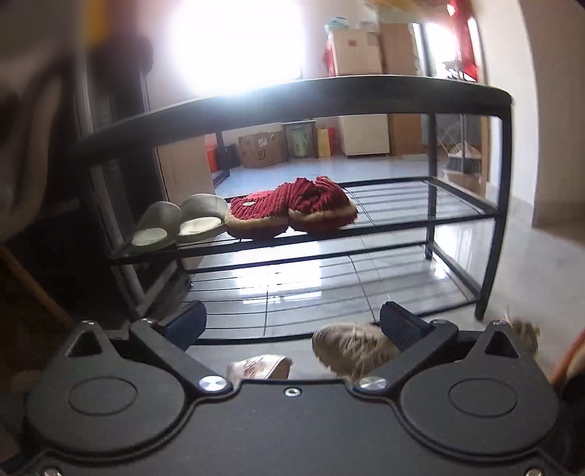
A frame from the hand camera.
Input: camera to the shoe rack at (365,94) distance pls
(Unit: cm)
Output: 31.7 cm
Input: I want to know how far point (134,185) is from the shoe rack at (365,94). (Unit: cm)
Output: 63.2 cm
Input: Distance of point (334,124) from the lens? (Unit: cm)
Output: 280.7 cm
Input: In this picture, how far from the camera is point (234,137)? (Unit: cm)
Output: 280.5 cm
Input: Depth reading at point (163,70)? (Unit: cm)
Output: 67.0 cm
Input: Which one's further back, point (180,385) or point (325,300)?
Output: point (325,300)
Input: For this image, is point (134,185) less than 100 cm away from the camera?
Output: yep
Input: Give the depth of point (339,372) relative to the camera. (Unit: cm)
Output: 41.4 cm
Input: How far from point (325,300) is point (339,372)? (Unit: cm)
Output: 27.3 cm
